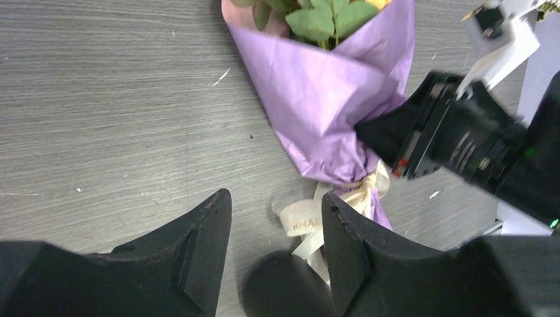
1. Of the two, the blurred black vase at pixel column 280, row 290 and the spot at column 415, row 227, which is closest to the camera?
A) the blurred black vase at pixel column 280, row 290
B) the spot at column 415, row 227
A
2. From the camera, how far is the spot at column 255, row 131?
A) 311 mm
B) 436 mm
A
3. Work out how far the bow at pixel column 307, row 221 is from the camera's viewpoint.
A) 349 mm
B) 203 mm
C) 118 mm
A
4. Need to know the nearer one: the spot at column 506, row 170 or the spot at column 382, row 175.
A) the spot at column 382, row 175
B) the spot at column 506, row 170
B
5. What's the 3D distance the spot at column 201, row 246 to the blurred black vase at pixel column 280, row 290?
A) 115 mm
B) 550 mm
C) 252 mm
C
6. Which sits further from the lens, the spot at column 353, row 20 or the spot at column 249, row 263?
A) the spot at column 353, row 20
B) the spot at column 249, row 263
B
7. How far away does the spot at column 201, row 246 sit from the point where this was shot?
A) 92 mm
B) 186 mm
A
